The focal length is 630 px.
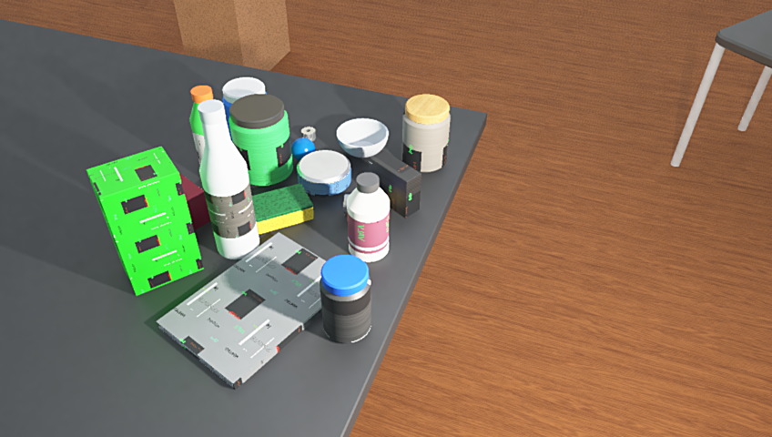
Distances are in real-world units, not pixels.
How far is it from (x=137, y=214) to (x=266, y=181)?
0.874ft

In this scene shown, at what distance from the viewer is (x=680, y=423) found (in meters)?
1.397

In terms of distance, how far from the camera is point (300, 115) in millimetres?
1177

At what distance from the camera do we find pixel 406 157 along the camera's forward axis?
1.041m

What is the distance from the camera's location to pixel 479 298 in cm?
166.6

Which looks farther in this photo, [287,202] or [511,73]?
[511,73]

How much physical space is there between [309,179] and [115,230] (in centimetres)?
30.8

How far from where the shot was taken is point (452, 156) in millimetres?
1085

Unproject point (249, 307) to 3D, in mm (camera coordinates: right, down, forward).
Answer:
(-175, 114, 814)

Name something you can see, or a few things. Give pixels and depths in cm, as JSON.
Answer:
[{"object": "box", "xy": [147, 218], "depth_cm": 78.3}, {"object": "book", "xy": [249, 309], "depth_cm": 81.1}]

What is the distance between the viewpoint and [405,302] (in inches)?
33.83

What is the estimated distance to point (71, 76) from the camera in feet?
4.196

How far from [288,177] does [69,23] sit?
2390 mm

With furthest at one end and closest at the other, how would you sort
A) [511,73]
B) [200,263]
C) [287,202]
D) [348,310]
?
1. [511,73]
2. [287,202]
3. [200,263]
4. [348,310]

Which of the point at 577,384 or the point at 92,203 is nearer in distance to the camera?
the point at 92,203

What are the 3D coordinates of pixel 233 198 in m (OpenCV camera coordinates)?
(-0.198, -0.027, 0.825)

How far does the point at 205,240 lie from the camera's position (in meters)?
0.923

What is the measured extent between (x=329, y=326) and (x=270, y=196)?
267mm
